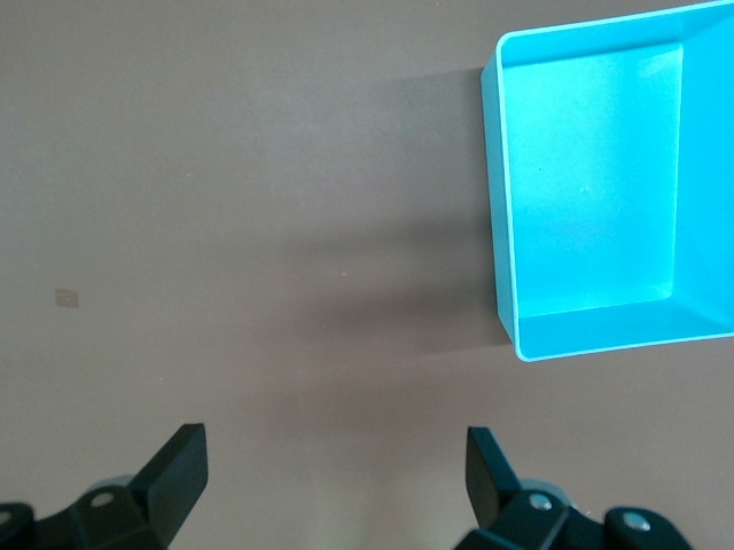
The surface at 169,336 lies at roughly 56.7 cm from the camera.
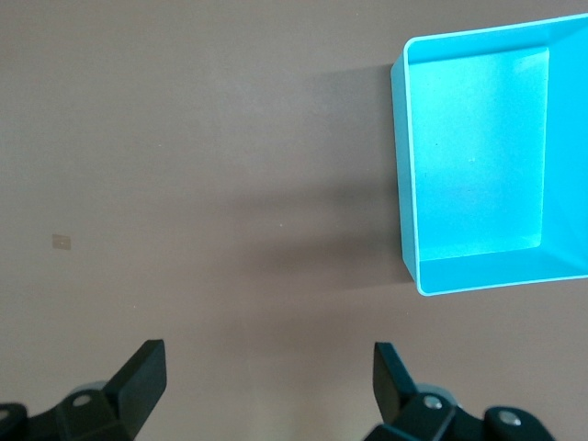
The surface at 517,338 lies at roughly 59.4 cm from the camera.
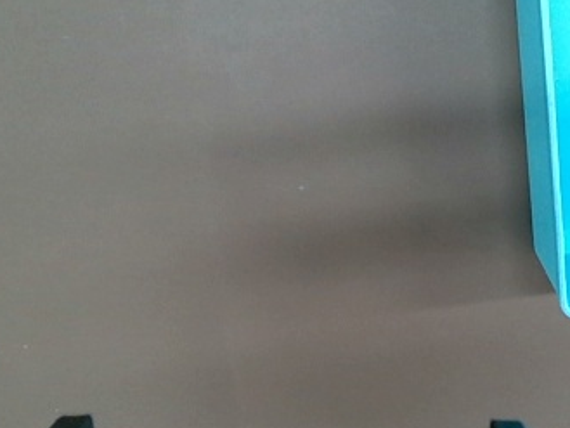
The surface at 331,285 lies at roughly 56.7 cm from the camera.
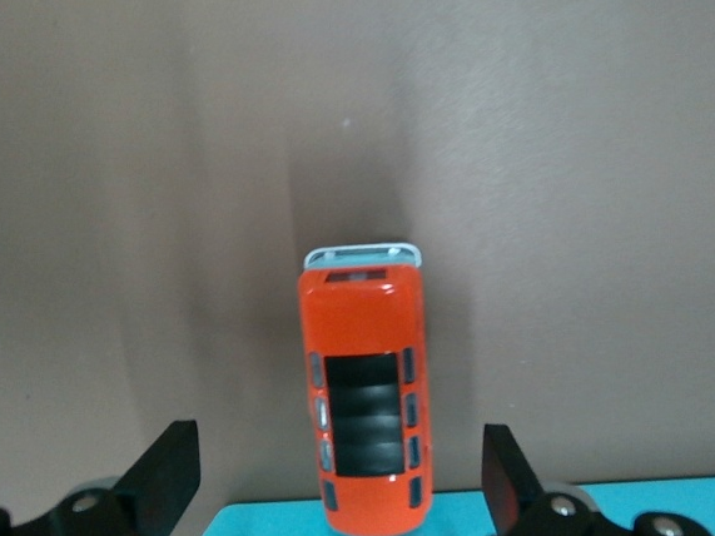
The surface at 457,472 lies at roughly 24.1 cm from the camera.
